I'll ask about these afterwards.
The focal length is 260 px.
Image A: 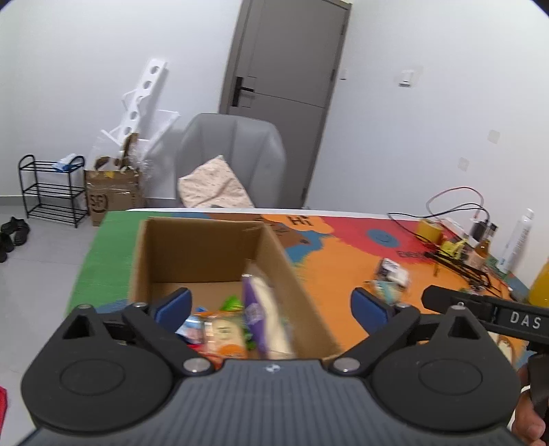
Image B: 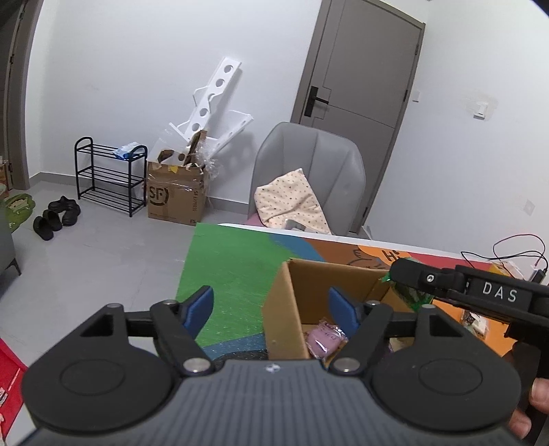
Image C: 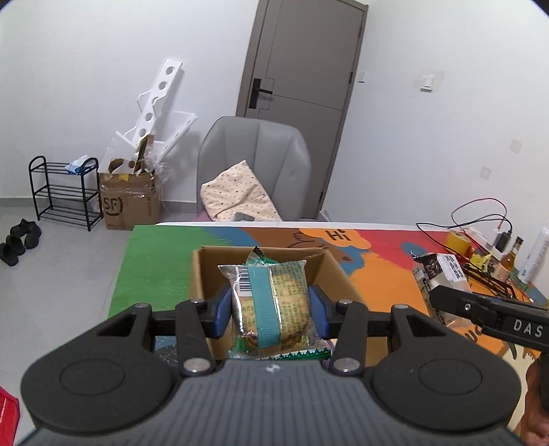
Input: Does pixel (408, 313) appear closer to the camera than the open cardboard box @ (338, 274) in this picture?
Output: Yes.
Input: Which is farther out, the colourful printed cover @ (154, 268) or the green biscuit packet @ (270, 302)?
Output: Of the two, the colourful printed cover @ (154, 268) and the green biscuit packet @ (270, 302), the farther is the colourful printed cover.
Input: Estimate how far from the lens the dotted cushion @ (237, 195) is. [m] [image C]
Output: The camera sees the dotted cushion @ (237, 195) at a depth of 1.01 m.
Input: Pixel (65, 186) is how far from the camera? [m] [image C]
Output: The distance from the camera to pixel (65, 186) comes out to 1.55 m.
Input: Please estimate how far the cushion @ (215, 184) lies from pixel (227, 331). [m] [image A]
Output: The distance of the cushion @ (215, 184) from pixel (227, 331) is about 0.87 m.
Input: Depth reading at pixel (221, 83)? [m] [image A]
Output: In camera coordinates, pixel (221, 83) has a depth of 1.63 m.
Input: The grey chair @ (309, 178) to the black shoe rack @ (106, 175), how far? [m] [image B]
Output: The grey chair @ (309, 178) and the black shoe rack @ (106, 175) sit about 1.72 m from each other.
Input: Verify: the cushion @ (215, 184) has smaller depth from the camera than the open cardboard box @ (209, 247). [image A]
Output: No.
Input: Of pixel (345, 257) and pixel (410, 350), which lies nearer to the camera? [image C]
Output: Of pixel (345, 257) and pixel (410, 350), the camera is closer to pixel (410, 350).
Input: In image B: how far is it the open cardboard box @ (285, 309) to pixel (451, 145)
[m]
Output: The open cardboard box @ (285, 309) and pixel (451, 145) sit about 1.58 m from each other.
